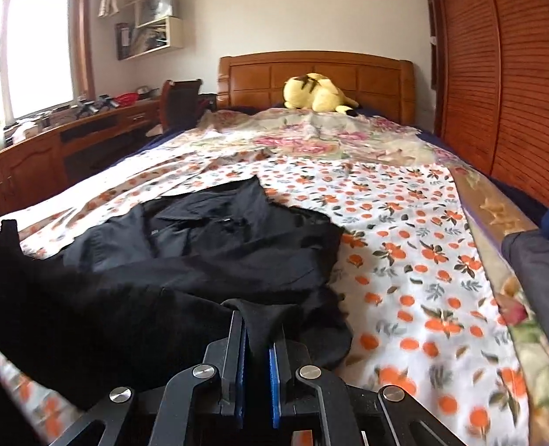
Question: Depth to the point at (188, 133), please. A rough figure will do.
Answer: 150 cm

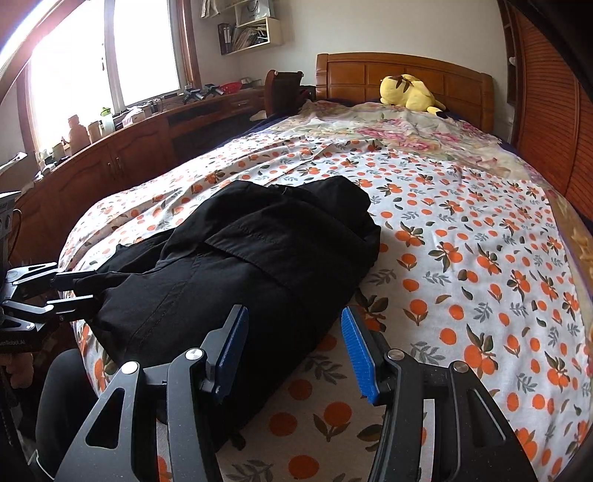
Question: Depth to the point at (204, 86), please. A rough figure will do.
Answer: 153 cm

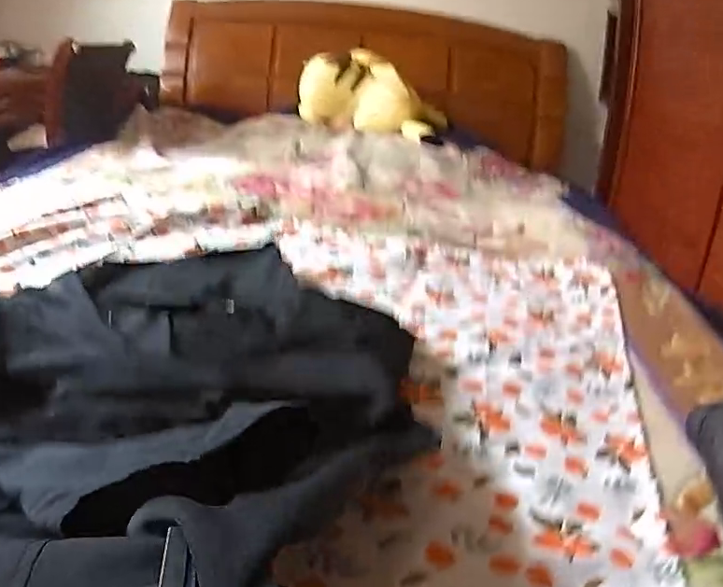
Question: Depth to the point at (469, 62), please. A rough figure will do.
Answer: 193 cm

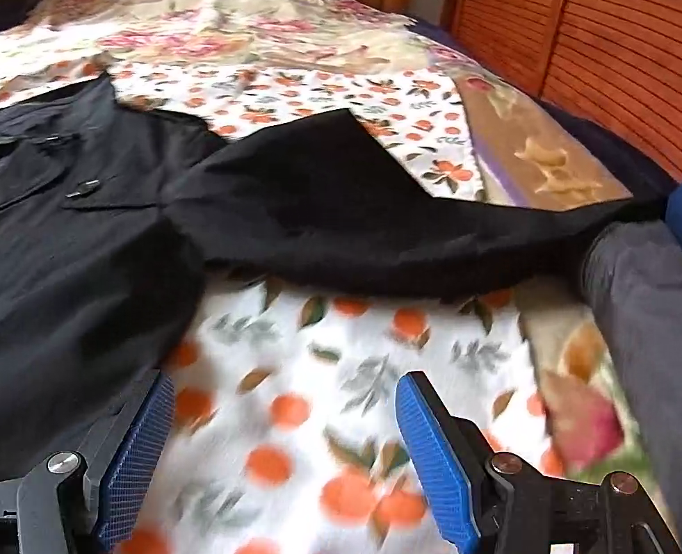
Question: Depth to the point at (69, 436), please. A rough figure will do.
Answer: 16 cm

